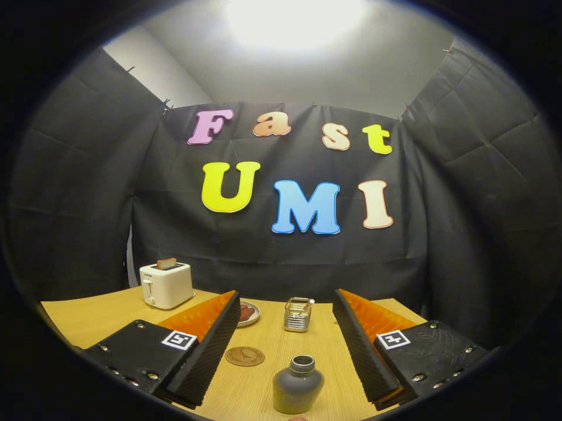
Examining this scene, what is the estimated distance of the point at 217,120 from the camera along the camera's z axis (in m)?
1.067

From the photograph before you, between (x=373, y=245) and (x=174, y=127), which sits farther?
(x=174, y=127)

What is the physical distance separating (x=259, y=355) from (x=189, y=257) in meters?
0.702

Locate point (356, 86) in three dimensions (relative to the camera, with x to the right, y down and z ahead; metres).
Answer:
(0.803, -1.589, 1.549)

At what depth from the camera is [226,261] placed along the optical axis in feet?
2.767

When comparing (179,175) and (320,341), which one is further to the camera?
(179,175)

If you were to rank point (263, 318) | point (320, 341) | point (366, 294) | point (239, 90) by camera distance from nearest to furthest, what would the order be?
point (320, 341) < point (263, 318) < point (366, 294) < point (239, 90)

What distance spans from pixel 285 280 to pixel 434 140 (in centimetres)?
103.8

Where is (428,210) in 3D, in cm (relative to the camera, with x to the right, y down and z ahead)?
(67.7, -0.7, 69.5)

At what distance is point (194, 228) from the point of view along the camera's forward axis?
0.901 meters

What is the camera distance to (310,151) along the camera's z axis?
91.5 cm

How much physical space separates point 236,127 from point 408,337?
1.202 metres

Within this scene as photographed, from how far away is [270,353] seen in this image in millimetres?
329

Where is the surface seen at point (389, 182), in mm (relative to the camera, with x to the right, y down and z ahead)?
(525, -165, 818)

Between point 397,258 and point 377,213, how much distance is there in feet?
0.841

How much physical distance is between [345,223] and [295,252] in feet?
0.871

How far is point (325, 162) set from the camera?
89.2 centimetres

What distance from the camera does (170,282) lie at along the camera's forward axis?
523 mm

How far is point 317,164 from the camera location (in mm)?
894

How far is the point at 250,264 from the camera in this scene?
826 millimetres

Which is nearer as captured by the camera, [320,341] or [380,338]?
[380,338]

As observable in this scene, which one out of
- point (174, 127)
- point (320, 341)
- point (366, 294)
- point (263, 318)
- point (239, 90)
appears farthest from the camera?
point (239, 90)
